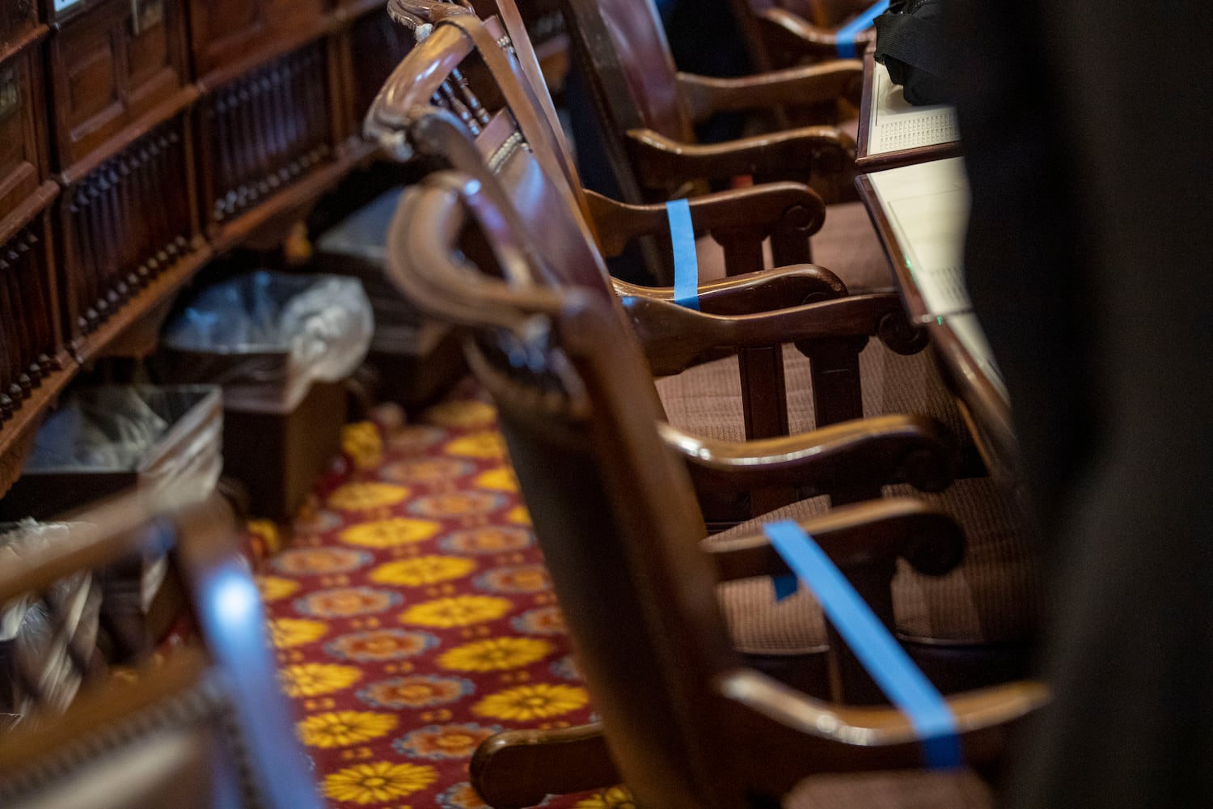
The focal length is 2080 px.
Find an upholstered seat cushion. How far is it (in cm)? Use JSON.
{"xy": [917, 597], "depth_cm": 288.2}
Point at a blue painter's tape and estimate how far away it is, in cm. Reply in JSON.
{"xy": [872, 644], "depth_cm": 239.1}
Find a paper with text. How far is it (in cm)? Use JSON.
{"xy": [905, 119], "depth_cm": 371.8}
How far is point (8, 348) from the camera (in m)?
3.702
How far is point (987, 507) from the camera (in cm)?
306.0
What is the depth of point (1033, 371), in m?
2.244
